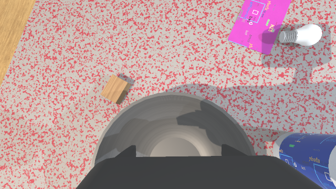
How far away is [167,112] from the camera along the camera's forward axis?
8.13 inches

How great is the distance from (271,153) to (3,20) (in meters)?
1.755

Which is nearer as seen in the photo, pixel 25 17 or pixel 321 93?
pixel 321 93

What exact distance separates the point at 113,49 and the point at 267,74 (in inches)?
7.95

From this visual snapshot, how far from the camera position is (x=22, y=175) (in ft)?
0.775

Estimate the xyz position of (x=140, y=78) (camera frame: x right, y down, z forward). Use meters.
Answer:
(-0.036, -0.021, 0.241)

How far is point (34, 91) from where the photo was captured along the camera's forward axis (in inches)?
10.07

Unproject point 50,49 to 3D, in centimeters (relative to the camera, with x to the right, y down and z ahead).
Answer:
(-16.9, -6.5, 26.4)

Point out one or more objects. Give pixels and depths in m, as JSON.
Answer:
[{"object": "bulb", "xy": [302, 35], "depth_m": 0.207}, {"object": "block", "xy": [115, 89], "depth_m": 0.227}, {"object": "card", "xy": [259, 24], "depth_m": 0.235}, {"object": "bowl", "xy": [171, 129], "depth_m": 0.220}]

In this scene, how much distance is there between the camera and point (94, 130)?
0.236m

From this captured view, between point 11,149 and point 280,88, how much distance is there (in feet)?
1.159

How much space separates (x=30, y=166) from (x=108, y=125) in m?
0.147

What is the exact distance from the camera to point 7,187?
0.236 meters

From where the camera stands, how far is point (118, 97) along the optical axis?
0.225m

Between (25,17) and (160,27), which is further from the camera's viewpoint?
(25,17)

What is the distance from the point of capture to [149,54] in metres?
0.246

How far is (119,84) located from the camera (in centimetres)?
22.8

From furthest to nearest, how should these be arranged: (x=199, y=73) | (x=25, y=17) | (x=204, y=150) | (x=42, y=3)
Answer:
1. (x=25, y=17)
2. (x=42, y=3)
3. (x=199, y=73)
4. (x=204, y=150)
